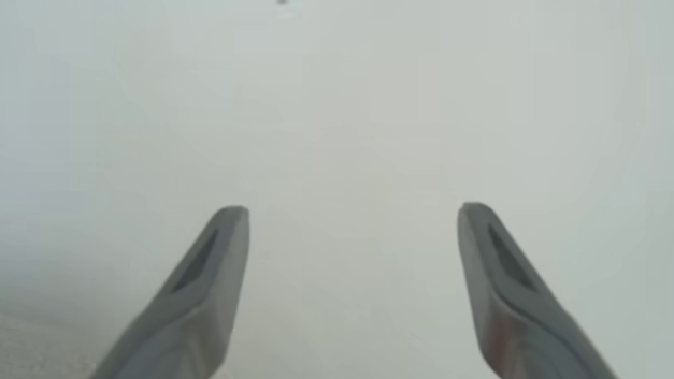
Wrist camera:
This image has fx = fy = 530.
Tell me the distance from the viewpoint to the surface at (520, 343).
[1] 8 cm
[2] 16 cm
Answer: 1
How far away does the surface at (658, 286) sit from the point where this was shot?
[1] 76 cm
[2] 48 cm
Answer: 2
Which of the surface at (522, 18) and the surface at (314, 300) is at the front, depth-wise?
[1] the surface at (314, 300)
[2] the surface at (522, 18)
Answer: 2
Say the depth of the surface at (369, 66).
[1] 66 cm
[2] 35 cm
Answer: 2
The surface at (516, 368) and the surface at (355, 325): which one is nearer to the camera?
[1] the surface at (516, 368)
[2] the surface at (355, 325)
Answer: 1
